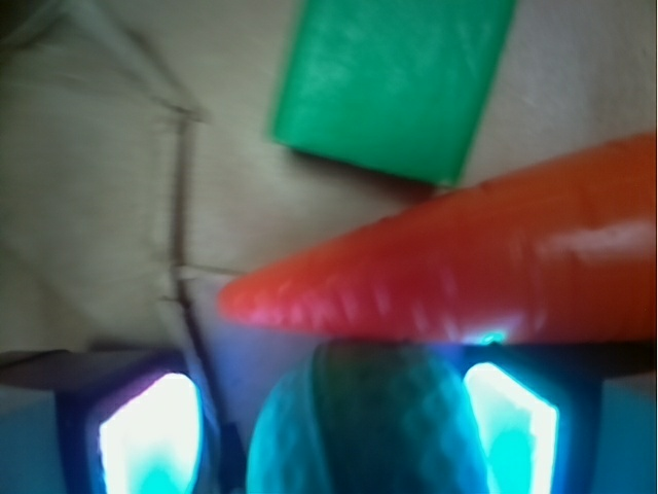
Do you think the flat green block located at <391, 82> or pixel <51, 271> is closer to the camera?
The flat green block located at <391, 82>
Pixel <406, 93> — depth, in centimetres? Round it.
~5 centimetres
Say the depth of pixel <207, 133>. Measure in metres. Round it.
~0.06 metres
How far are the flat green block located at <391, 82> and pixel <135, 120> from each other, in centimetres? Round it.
~5 centimetres
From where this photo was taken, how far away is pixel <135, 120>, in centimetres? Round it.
~6 centimetres
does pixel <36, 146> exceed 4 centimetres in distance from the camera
Yes
